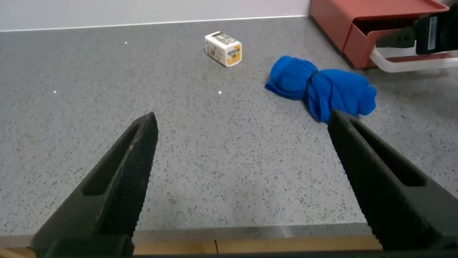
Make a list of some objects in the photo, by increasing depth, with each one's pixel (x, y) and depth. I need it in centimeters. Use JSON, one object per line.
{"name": "blue cloth", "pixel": [324, 91], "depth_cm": 34.1}
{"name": "red box", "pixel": [354, 26], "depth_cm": 42.8}
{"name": "small white carton", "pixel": [225, 49], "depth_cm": 44.2}

